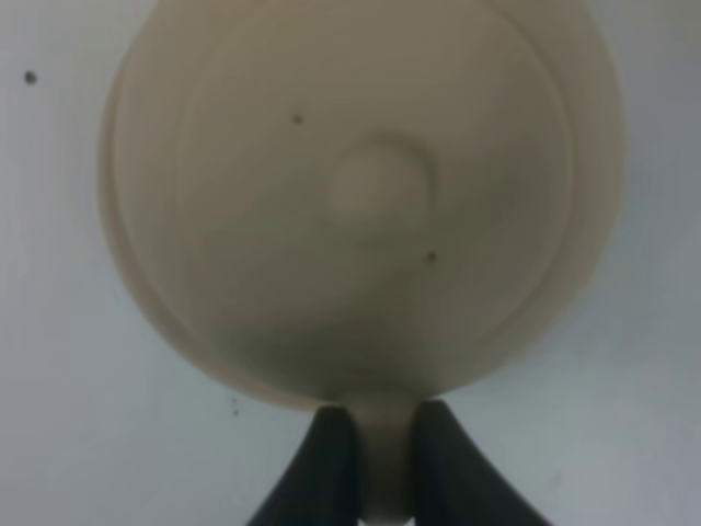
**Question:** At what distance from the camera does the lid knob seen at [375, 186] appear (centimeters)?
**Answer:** 15.2 cm

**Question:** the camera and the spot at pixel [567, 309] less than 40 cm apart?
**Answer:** yes

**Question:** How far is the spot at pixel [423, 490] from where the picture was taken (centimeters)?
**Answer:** 10.0 cm

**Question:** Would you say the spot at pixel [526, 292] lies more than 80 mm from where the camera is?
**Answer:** yes

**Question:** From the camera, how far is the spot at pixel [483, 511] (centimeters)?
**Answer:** 8.1 cm

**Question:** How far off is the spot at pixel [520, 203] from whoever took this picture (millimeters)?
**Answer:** 155 mm

